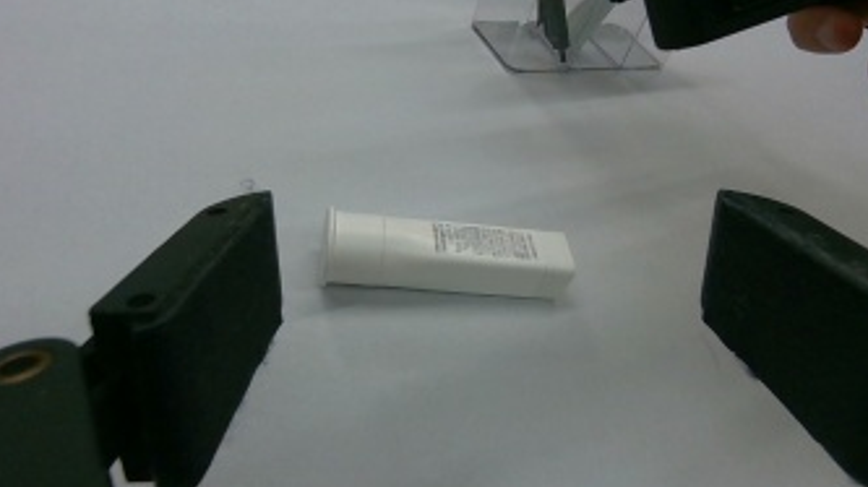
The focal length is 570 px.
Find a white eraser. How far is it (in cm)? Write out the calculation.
Position in the image: (400, 253)
Edge pixels: (327, 245), (571, 266)
Apparent size = sqrt((571 - 327)^2 + (266 - 245)^2) = 245 px
Actual size ≈ 8.6 cm
Depth = focal length * actual size / apparent size = 570 * 8.6 / 245 = 20.0 cm
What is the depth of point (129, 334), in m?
0.06
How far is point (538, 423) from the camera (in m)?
0.18
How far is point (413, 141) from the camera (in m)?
0.26
